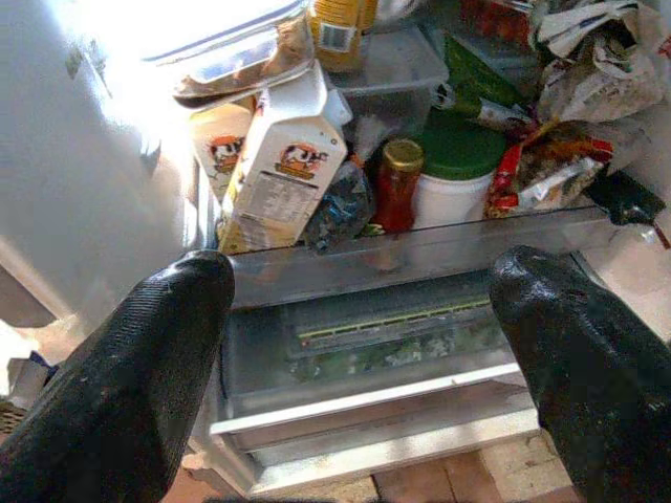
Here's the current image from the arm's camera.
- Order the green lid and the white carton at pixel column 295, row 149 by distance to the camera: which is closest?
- the white carton
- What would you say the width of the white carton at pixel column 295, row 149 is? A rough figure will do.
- 79 millimetres
